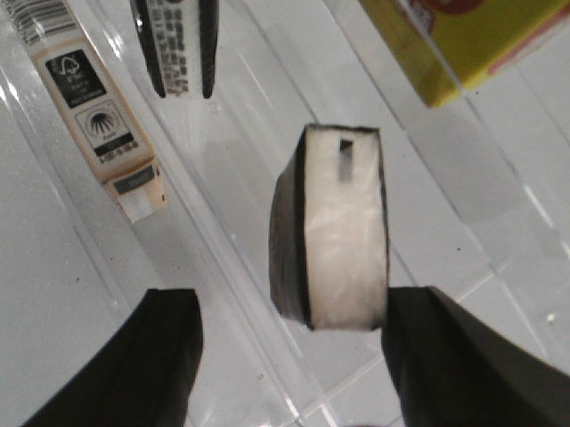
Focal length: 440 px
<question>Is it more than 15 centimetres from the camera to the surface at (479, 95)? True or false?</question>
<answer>true</answer>
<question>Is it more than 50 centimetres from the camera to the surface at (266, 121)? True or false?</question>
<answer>false</answer>
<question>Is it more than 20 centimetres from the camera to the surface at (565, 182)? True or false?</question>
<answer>true</answer>
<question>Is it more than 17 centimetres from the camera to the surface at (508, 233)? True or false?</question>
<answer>true</answer>
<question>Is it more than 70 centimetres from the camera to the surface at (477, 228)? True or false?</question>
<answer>false</answer>
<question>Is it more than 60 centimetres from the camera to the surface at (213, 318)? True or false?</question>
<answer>false</answer>
